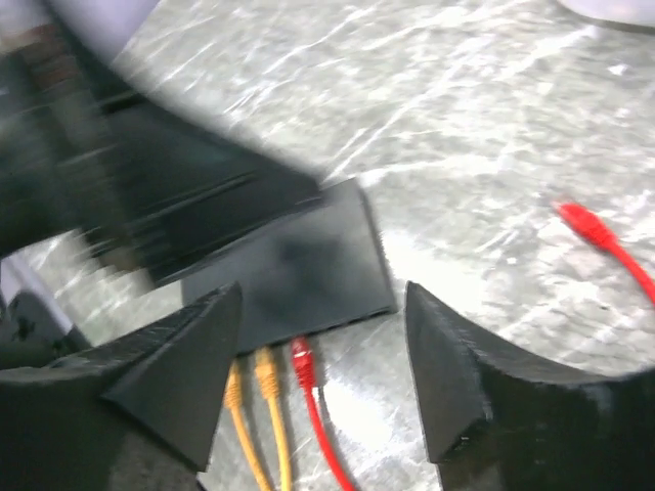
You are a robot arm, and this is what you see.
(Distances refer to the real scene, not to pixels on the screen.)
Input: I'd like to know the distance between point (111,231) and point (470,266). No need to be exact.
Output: 0.22 meters
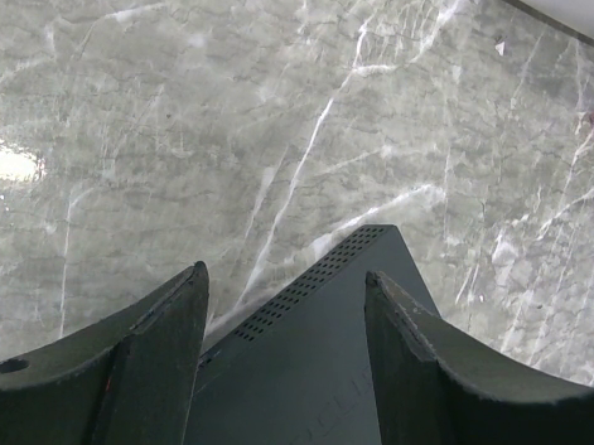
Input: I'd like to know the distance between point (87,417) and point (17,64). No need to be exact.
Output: 0.15 meters
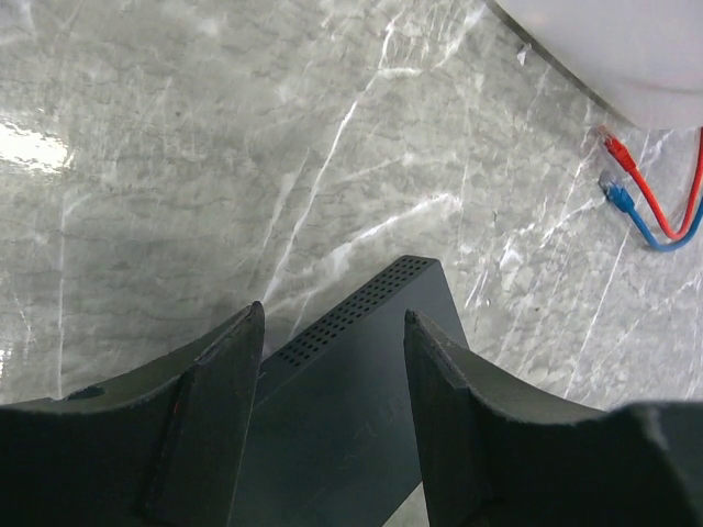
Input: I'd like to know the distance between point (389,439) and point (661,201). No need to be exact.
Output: 0.40 meters
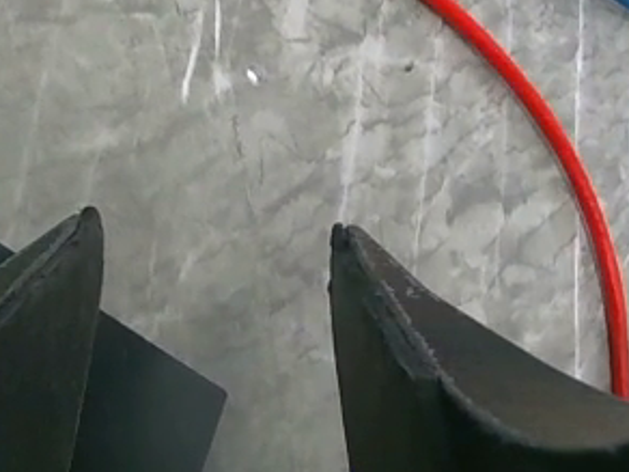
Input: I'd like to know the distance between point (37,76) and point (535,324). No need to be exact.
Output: 0.17 meters
